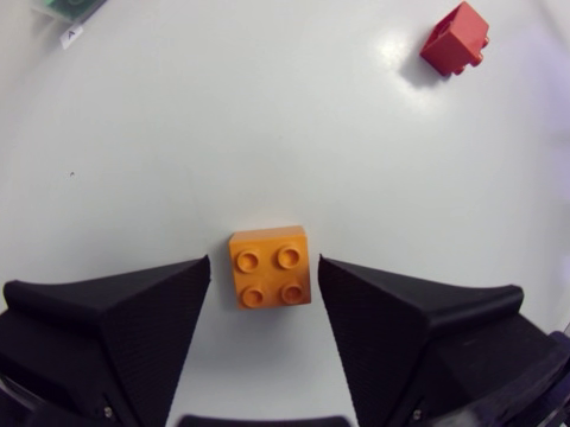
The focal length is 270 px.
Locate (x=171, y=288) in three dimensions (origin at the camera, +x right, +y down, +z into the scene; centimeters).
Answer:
(-3.2, 2.2, 7.1)

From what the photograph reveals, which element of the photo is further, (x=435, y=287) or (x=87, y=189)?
(x=87, y=189)

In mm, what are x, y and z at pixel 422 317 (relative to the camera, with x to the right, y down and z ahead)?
(27, 21, 45)

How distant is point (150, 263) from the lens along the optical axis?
126mm

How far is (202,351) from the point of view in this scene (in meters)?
0.135

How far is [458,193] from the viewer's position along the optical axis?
0.128 metres

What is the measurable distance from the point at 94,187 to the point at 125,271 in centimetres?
4.9

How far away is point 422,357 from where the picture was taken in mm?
44

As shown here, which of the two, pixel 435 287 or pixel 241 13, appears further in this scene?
pixel 241 13

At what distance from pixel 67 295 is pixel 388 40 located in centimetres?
16.5

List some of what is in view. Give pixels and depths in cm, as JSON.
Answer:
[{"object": "orange brick", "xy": [271, 267], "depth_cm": 10.2}]

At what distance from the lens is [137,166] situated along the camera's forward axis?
11.8cm

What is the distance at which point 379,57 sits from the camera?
115 millimetres

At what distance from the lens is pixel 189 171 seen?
120mm

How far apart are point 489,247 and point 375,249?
8.5cm

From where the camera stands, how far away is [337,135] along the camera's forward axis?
0.120 m

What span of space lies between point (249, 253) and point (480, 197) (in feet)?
0.440

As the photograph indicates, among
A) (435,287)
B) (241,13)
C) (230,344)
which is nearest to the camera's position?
(435,287)
